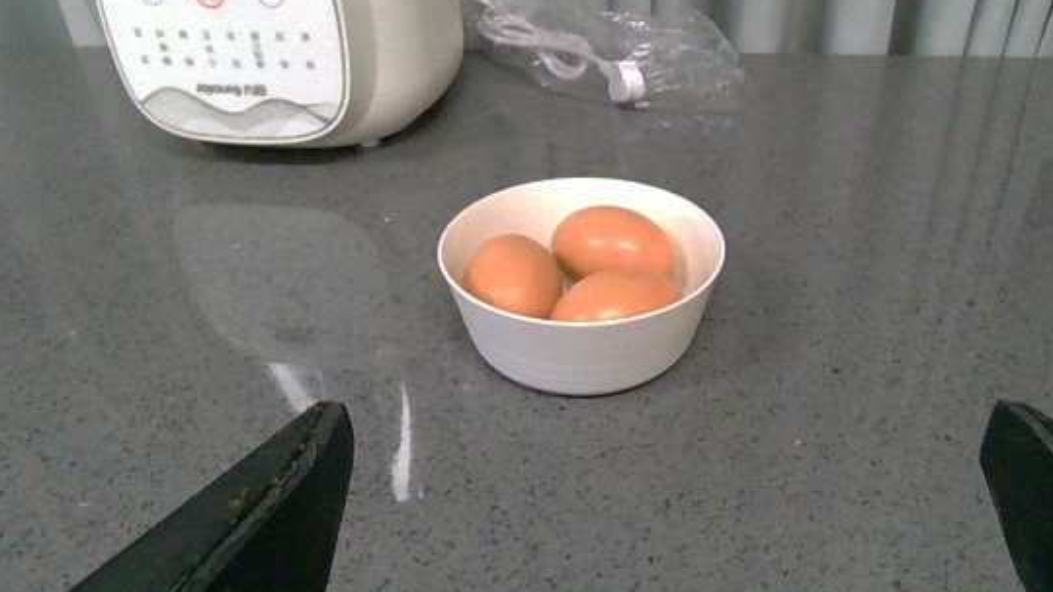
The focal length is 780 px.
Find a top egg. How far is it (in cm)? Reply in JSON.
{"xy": [598, 239], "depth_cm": 34.8}
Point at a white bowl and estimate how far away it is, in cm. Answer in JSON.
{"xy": [577, 358], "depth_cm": 29.3}
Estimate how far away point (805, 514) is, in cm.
26.2
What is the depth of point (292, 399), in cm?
31.4
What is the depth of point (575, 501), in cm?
26.8
